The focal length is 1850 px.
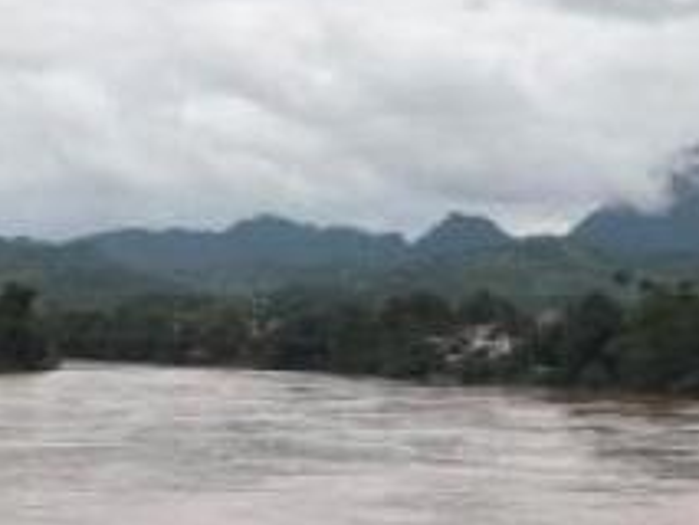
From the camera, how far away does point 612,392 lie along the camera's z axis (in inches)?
3115

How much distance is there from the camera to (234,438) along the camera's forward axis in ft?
153

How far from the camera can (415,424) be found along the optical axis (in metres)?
54.7

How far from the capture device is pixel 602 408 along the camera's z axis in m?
66.2

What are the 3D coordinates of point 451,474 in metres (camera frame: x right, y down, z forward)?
(2.04, 4.29, 37.79)

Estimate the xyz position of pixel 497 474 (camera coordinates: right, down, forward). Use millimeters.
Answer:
(2977, 4310, 38078)

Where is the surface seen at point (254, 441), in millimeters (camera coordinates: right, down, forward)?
(-2354, 4430, 45829)

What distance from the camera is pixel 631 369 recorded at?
7937 centimetres

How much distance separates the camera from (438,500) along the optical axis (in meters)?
32.5

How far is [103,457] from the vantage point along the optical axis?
129ft

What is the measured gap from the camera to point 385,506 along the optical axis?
31.1m

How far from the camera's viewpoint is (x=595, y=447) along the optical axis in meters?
46.3
